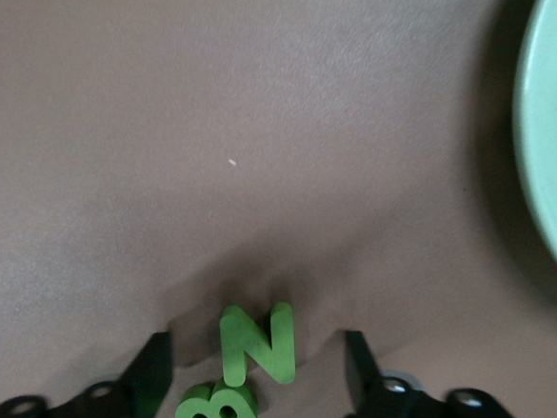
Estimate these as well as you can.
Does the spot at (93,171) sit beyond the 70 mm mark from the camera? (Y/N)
Y
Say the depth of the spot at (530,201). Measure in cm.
I'd say 12.2 cm.
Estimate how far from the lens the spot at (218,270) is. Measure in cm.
It's roughly 15.2 cm from the lens.
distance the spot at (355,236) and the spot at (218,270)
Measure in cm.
Best guess: 5.8 cm.
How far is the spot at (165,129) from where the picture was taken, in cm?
14.4 cm from the camera.
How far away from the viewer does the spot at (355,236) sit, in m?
Around 0.150 m.
